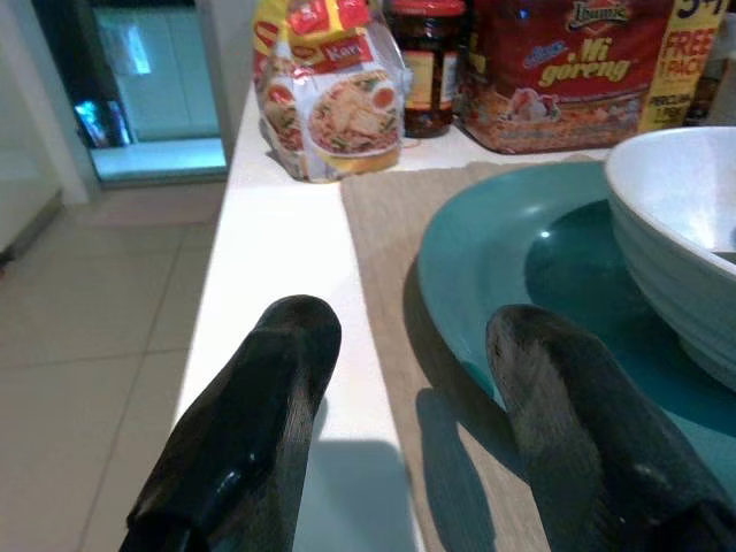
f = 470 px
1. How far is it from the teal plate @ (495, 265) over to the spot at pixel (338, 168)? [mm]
163mm
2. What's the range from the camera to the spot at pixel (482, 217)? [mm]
226mm
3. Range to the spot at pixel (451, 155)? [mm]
380mm
